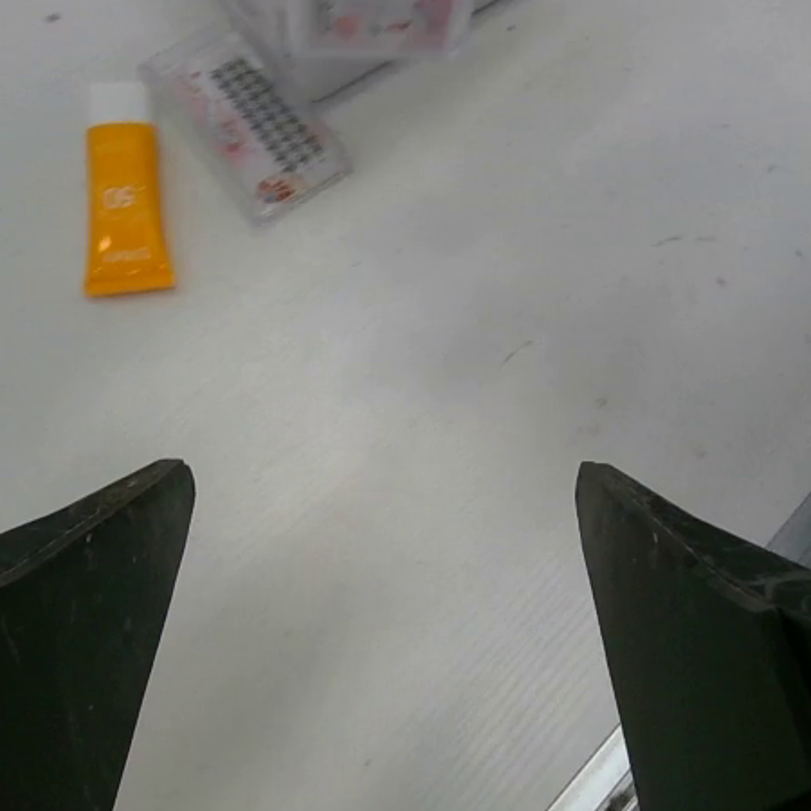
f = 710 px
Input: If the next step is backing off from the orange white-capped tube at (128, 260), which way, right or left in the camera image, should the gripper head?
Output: right
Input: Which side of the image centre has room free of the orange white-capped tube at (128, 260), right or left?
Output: right
